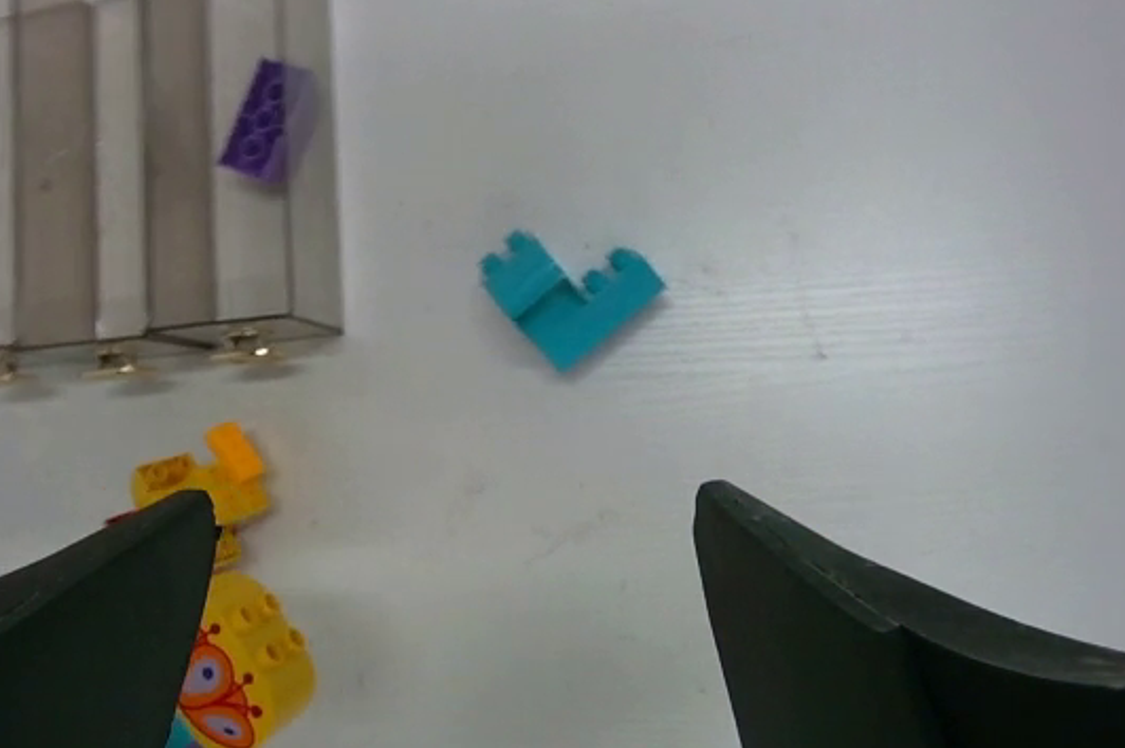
Would a person facing the camera need to reach to their right to get the purple lego near (278, 115)?
yes
Is less or more of the rounded yellow lego near (250, 683) found on the photo's right half than on its left half?
less
Making a collage where they overlap and the real depth order is kept, which of the purple lego near (278, 115) or the rounded yellow lego near (250, 683) goes in front?
the rounded yellow lego
